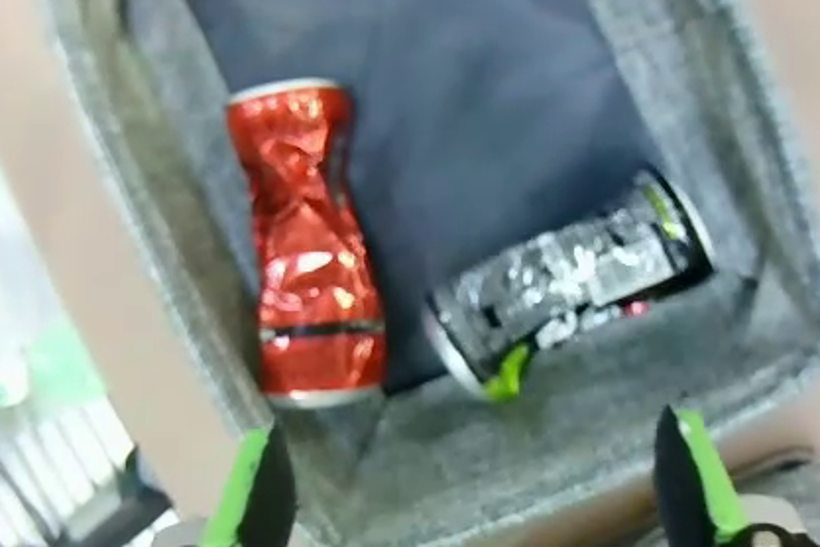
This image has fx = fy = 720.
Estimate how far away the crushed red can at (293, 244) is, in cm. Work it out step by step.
Physical size ≈ 4.2 cm
Endpoints: (256, 249), (363, 236)
Size in pixels = √((363 - 256)² + (249 - 236)²) = 108 px
Distance = focal length · physical size / size in pixels = 720 · 4.2 / 108 = 28.0 cm
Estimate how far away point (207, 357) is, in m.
0.26
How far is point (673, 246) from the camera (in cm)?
27.3
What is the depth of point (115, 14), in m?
0.29
